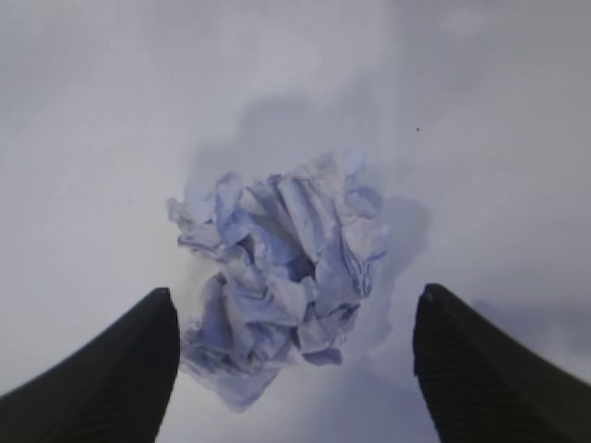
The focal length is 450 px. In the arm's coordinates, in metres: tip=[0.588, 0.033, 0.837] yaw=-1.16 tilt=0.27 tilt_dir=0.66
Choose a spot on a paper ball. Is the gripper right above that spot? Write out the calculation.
Paper ball: at (282, 271)
Where the gripper would land: (292, 298)
Gap right in the image: about -0.003 m
Gap up in the image: about 0.007 m
Image right, in the arm's axes = (cos(yaw), sin(yaw)) = (cos(-1.16), sin(-1.16)) = (0.399, -0.917)
Image up, in the arm's axes = (-sin(yaw), cos(yaw)) = (0.917, 0.399)
Move = gap right * image right + gap up * image up = -0.003 * (0.399, -0.917) + 0.007 * (0.917, 0.399) = (0.005, 0.006) m
Target = tip + move = (0.588, 0.033) + (0.005, 0.006) = (0.593, 0.039) m
Distance to move = sqrt(0.005^2 + 0.006^2) = 0.008 m
Lined up (within 0.02 m)? 0.008 < 0.02, so yes
